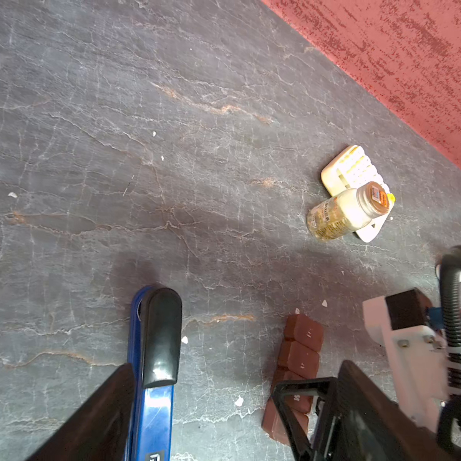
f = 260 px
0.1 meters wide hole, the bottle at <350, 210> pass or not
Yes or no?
yes
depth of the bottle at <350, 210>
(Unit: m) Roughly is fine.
0.31 meters, roughly.
